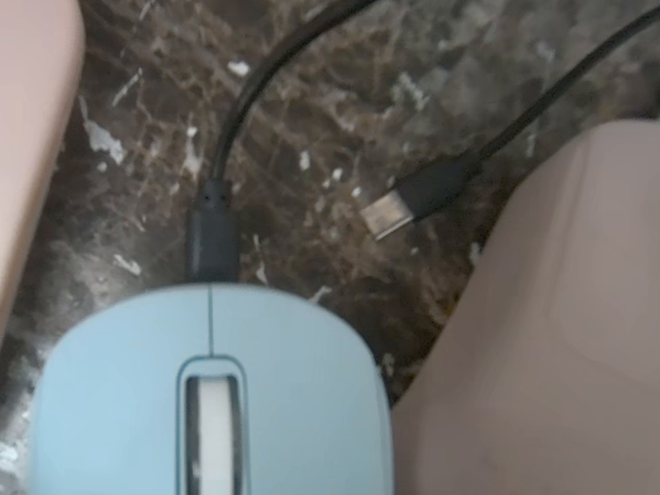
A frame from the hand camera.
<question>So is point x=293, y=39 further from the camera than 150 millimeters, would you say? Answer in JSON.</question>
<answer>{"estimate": false}</answer>
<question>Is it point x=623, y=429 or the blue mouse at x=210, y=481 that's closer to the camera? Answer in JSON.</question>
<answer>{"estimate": "blue mouse at x=210, y=481"}</answer>
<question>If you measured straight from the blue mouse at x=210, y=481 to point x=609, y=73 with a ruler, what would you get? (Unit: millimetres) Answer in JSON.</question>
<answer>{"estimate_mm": 124}</answer>
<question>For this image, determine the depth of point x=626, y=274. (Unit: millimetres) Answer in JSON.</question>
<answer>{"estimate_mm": 92}</answer>
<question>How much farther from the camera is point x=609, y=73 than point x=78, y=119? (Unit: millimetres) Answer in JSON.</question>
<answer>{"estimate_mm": 37}</answer>
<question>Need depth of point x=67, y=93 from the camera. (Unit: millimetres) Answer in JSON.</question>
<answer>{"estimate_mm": 77}</answer>
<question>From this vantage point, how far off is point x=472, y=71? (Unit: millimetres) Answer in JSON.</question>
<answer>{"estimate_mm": 119}</answer>
